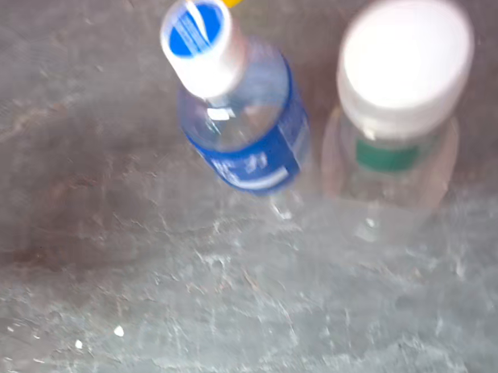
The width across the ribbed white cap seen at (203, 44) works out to 2.9 cm.
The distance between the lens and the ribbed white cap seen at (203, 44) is 14.9 cm.
